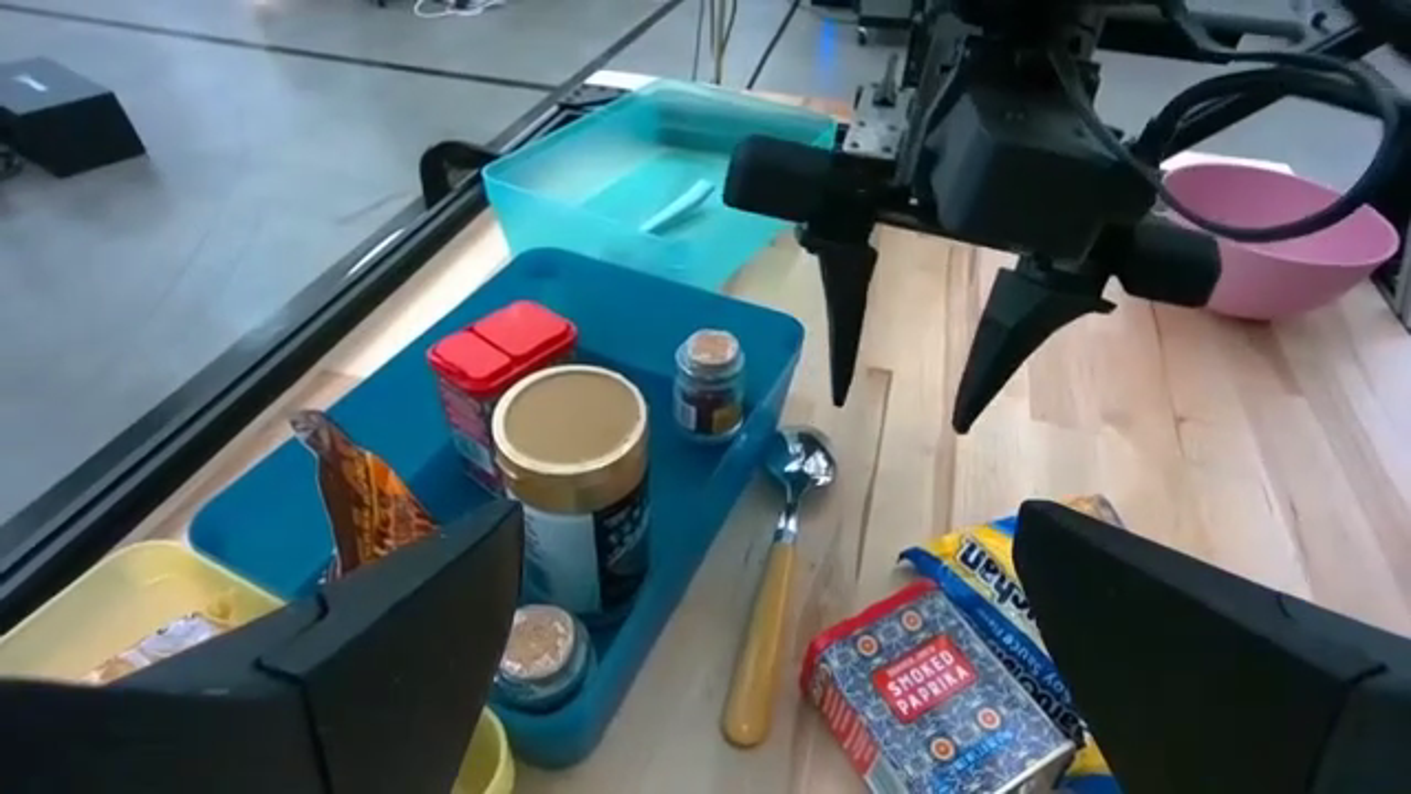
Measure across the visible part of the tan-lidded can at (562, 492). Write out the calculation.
Real size ≈ 5.3 cm
Endpoints: (510, 492), (647, 492)
Size in pixels = 647 - 510 = 137 px
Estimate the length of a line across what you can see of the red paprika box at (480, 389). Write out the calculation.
Real size ≈ 8.3 cm
Endpoints: (454, 442), (526, 301)
Size in pixels = √((526 - 454)² + (442 - 301)²) = 158 px
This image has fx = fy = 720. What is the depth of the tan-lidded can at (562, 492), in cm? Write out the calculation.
Depth = focal length · real size / size in pixels = 720 · 5.3 / 137 = 27.9 cm
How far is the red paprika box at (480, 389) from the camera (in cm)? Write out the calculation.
Depth = focal length · real size / size in pixels = 720 · 8.3 / 158 = 37.8 cm
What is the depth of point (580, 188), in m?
0.620
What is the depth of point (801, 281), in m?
0.550
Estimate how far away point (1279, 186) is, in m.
0.549
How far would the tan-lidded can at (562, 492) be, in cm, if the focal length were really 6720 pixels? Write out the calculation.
Depth = focal length · real size / size in pixels = 6720 · 5.3 / 137 = 260.0 cm
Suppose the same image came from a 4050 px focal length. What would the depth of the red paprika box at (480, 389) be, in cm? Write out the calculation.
Depth = focal length · real size / size in pixels = 4050 · 8.3 / 158 = 212.8 cm
